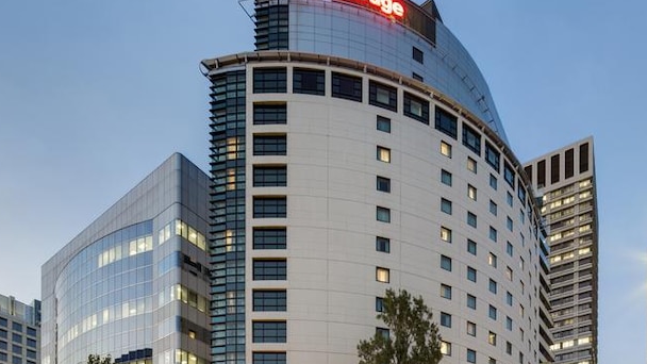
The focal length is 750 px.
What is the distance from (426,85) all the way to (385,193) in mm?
12892

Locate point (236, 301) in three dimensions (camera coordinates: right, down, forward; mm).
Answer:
(-7714, 10695, 67278)

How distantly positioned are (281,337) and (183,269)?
59.4 ft

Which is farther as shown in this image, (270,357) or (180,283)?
(180,283)

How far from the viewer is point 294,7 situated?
76.9 meters

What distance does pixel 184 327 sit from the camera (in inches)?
3067

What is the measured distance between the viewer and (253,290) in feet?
220

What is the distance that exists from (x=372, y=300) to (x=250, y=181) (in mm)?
15717

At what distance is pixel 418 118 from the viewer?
75613 millimetres

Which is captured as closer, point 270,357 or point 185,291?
point 270,357

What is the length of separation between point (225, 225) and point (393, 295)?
70.3ft

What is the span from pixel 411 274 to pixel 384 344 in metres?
19.2

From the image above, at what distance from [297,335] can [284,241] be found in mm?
8539

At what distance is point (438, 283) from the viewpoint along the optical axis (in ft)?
235

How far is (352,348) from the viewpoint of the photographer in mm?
66292

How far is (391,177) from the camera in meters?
71.9

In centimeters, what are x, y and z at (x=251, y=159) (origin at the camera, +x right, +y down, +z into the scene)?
(-663, -212, 7018)

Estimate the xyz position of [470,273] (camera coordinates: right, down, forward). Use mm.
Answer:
(15036, 9283, 75400)

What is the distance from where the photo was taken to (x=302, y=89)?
237 feet

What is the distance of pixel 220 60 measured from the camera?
73.8 m
